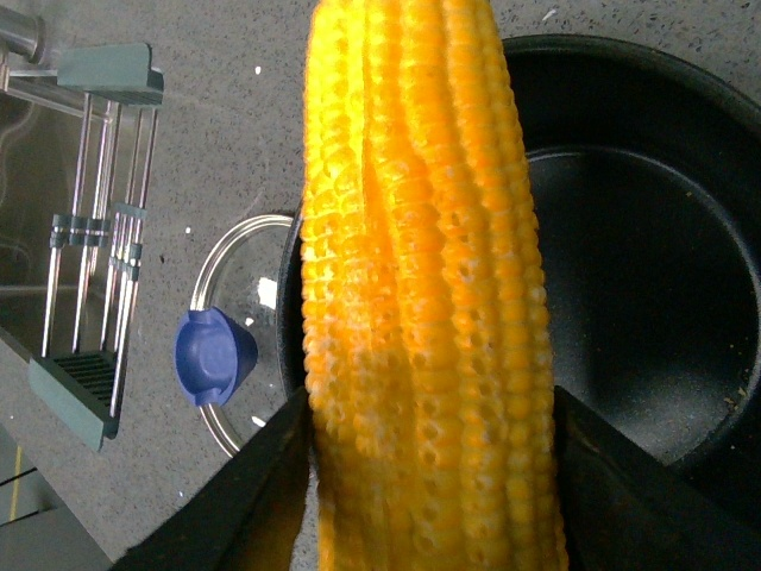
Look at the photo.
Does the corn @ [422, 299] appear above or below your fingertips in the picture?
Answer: above
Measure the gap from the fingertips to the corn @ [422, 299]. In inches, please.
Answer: 1.2
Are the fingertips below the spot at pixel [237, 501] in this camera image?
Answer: no
